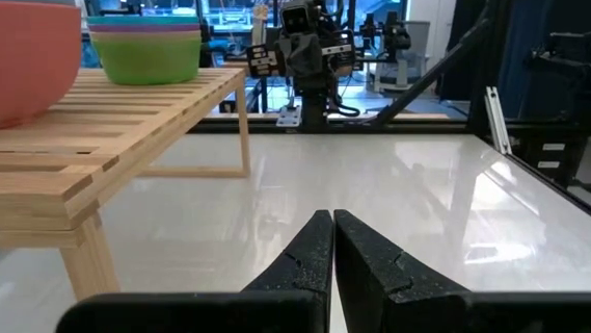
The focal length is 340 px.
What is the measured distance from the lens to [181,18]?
0.363 metres

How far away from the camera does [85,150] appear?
181mm

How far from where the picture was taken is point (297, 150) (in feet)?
2.237

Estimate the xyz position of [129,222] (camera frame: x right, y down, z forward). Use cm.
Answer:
(-21.8, 7.3, 44.3)

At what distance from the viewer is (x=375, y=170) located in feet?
1.947

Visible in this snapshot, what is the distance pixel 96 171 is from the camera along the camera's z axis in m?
0.157

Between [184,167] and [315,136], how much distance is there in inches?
11.83

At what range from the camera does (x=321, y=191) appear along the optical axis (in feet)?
1.703

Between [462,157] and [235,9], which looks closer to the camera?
[462,157]

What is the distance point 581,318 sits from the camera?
0.035m

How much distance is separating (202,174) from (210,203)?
100 mm

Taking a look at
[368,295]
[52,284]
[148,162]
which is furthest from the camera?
[52,284]

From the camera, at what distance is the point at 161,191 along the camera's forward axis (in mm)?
521

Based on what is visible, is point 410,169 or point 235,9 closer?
point 410,169

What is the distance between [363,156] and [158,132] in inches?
19.09

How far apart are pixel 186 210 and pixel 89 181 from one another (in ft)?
1.057

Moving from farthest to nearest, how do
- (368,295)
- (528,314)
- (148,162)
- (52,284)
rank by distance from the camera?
(52,284) > (148,162) > (368,295) > (528,314)

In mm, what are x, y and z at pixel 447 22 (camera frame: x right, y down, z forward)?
(1593, -1512, 3485)

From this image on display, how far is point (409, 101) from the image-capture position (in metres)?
0.791

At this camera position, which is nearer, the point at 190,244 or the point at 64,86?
the point at 64,86

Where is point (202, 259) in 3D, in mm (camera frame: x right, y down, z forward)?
(-103, 102, 371)

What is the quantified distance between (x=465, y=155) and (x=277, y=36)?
424mm

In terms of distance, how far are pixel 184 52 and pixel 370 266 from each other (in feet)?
1.215
